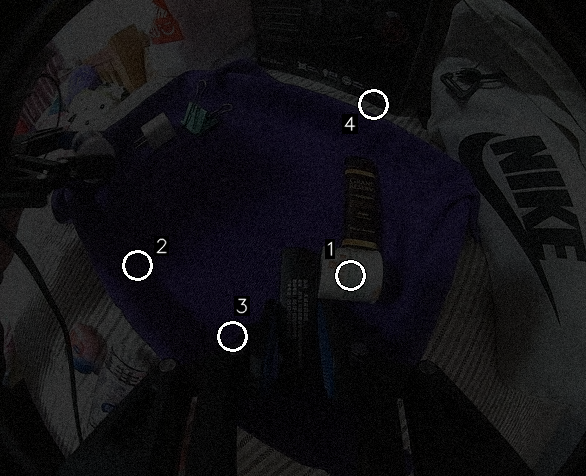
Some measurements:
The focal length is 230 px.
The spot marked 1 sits 107 mm from the camera.
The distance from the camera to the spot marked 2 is 137 mm.
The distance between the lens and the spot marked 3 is 122 mm.
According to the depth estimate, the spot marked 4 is 209 mm from the camera.
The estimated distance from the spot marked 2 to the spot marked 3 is 92 mm.
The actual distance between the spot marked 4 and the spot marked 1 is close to 214 mm.
